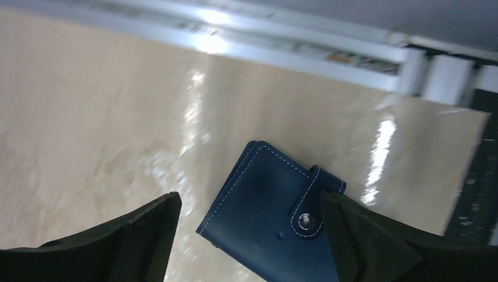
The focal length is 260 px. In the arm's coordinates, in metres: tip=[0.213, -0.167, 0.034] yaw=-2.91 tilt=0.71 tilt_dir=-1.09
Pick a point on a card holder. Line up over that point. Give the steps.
Card holder: pixel (262, 223)
Where the gripper would land: (250, 189)
Error right in the image ≈ 0.008 m
Error up in the image ≈ -0.018 m
Image right, in the arm's axes = (cos(yaw), sin(yaw)) = (cos(-2.91), sin(-2.91)) = (-0.973, -0.230)
Image up, in the arm's axes = (-sin(yaw), cos(yaw)) = (0.230, -0.973)
Move = error right * image right + error up * image up = 0.008 * (-0.973, -0.230) + (-0.018) * (0.230, -0.973) = (-0.012, 0.016) m
Target = tip + move = (0.213, -0.167) + (-0.012, 0.016) = (0.201, -0.151) m
Distance to move = sqrt((-0.012)^2 + 0.016^2) = 0.02000 m
Lined up before the move (within 0.02 m)? 0.02000 >= 0.02, so no
